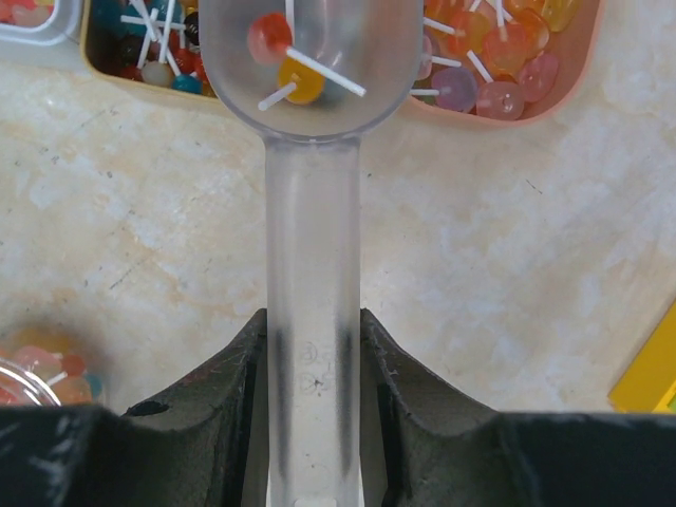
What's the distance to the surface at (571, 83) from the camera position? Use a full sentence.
Seen from the camera, the surface at (571, 83) lies at a depth of 209 millimetres.
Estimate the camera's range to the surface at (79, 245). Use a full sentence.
From the lens, the surface at (79, 245) is about 242 millimetres away.
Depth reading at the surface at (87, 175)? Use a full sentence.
From the lens, the surface at (87, 175) is about 237 millimetres away.
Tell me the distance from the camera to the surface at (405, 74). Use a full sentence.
Measured from the camera, the surface at (405, 74) is 135 millimetres away.
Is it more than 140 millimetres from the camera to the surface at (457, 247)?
yes
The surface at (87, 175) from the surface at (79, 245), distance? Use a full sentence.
Between the surface at (87, 175) and the surface at (79, 245), the distance is 38 millimetres.
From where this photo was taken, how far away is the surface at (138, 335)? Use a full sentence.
The photo places the surface at (138, 335) at a depth of 252 millimetres.
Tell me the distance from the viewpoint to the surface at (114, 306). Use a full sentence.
In camera coordinates, the surface at (114, 306) has a depth of 248 millimetres.
